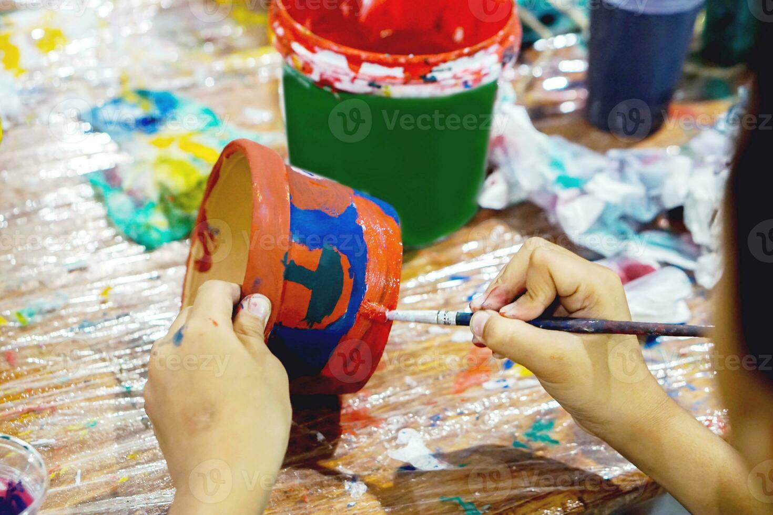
camera depth of the terracotta flower pot located at (301, 263) (centimeters) ... 51.3
depth to the paintbrush located at (560, 323) (centimeters) ... 48.9
camera distance the surface at (11, 252) minus the surface at (342, 305) (centimeters) ... 12.4
the surface at (227, 388) distance to camera (centimeters) ... 46.4
the surface at (320, 73) range from camera (centimeters) ... 60.6
